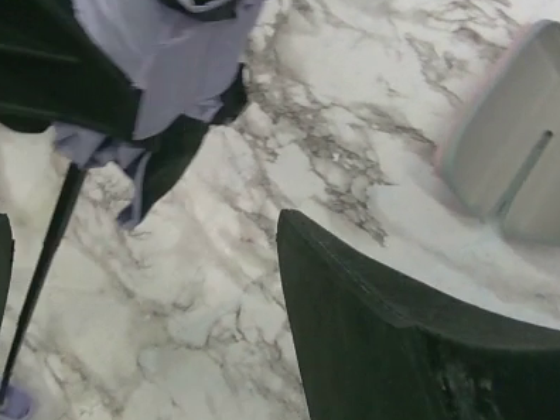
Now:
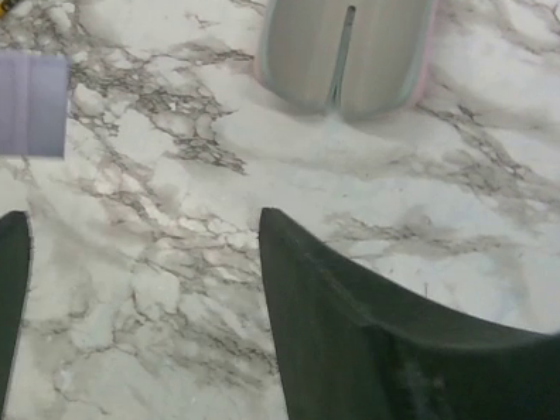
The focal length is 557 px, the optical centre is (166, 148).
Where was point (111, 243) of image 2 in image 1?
[233, 257]
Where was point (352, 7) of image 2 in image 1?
[550, 133]
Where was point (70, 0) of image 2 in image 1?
[271, 24]
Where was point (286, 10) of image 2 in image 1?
[487, 112]
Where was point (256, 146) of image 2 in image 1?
[404, 225]
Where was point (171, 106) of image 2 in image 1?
[334, 156]
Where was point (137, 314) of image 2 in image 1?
[236, 330]
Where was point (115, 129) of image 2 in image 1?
[274, 156]
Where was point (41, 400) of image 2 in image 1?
[121, 367]
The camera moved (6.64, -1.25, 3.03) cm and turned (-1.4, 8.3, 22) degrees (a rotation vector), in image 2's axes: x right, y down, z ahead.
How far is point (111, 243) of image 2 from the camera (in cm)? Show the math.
Match in image 1: (233, 257)
Lens distortion: small
Corrected for the turn = (233, 257) rotated by (1.4, -8.3, -22) degrees = (187, 225)
Disparity in x = 187 - 111 = 76 px
Pixels from centre = 187 - 166 = 21 px
Depth = (focal length * move right - pixels from centre * move ahead) / disparity = (557 * 6.64 - 21 * 3.03) / 76 = (3698.48 - 63.63) / 76 = 3634.85 / 76 = 47.8 cm
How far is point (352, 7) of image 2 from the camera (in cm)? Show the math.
Match in image 1: (550, 133)
Lens distortion: too large to triangulate
Depth ~ 48.0 cm
